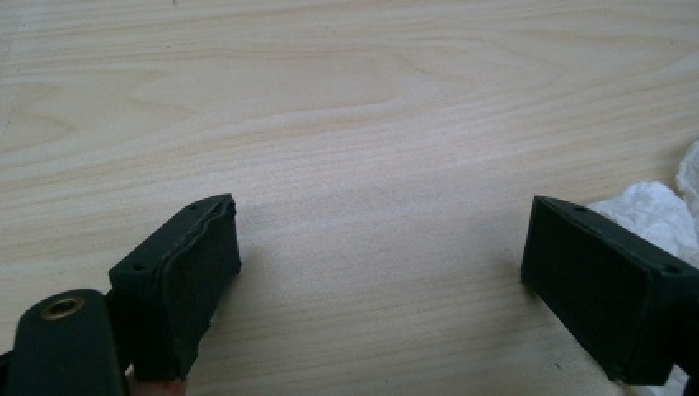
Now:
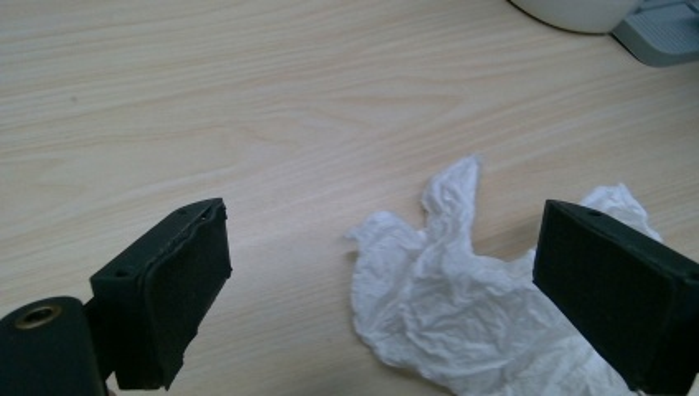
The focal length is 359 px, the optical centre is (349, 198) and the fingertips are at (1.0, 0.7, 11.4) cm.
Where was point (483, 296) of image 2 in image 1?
out of view
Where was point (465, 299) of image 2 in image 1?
out of view
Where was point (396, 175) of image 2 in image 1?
[619, 138]
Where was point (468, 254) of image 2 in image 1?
out of view
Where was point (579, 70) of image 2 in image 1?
out of view
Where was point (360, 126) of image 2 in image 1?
[555, 68]
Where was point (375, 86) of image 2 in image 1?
[568, 20]
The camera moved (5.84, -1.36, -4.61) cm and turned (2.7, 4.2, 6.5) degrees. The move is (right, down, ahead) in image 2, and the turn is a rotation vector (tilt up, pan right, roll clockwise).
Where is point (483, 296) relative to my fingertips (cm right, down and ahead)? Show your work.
Match in image 1: out of view, so can't triangulate
Depth ≈ 13.6 cm
Right of the camera = (x - centre x) * depth / focal length = (483 - 349) * 13.6 / 359 = 5.1 cm
Down from the camera = (y - centre y) * depth / focal length = (296 - 198) * 13.6 / 359 = 3.7 cm
From the fingertips = (right, down, depth) - fingertips = (5.1, 3.7, 13.6) - (1.0, 0.7, 11.4) = (4.1, 3.0, 2.2) cm
Is that point where the fingertips would close? no
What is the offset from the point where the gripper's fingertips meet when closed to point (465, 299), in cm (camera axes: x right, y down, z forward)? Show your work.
Match in image 1: out of view, so can't triangulate
Depth ≈ 13.7 cm
Right of the camera = (x - centre x) * depth / focal length = (465 - 349) * 13.7 / 359 = 4.4 cm
Down from the camera = (y - centre y) * depth / focal length = (299 - 198) * 13.7 / 359 = 3.9 cm
From the fingertips = (right, down, depth) - fingertips = (4.4, 3.9, 13.7) - (1.0, 0.7, 11.4) = (3.4, 3.2, 2.3) cm
Is that point where the fingertips would close? no
